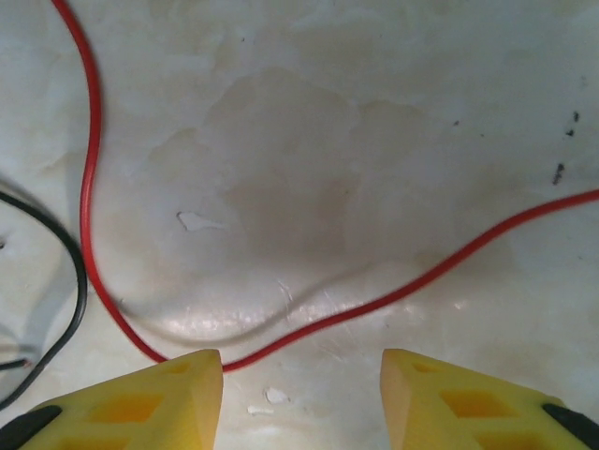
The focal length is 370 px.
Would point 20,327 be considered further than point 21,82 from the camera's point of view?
Yes

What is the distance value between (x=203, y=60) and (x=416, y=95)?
0.065 meters

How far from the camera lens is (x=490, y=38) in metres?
0.100

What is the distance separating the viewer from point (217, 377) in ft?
0.286

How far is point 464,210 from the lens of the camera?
0.113 meters

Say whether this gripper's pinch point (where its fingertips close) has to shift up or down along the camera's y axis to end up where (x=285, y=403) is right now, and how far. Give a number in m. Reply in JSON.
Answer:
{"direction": "down", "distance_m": 0.031}

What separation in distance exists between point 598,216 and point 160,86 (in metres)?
0.139

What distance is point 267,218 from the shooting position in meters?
0.122

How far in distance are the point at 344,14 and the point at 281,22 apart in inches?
0.72

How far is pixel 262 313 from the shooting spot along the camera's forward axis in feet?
0.429

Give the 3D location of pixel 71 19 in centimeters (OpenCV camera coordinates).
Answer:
(-7.0, -6.5, 11.2)

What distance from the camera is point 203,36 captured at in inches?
4.30

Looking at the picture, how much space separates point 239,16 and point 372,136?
2.06 inches

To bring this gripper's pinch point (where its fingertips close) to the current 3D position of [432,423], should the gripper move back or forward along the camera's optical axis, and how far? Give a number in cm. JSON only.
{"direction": "back", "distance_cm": 3.2}

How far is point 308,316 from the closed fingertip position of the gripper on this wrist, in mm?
36

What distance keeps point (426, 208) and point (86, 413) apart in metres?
0.099

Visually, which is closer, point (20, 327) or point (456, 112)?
point (456, 112)

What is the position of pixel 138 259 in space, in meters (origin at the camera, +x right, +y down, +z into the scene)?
(-0.058, 0.011, 0.131)

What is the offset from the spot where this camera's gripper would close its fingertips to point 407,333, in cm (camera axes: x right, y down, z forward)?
(3.6, 0.0, 3.2)

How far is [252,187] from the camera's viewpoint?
0.119 metres

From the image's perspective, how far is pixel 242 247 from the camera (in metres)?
0.125

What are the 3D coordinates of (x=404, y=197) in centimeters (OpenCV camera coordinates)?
(3.3, -1.0, 11.4)

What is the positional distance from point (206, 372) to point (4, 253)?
4.41 inches

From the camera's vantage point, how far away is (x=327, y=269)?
0.123m
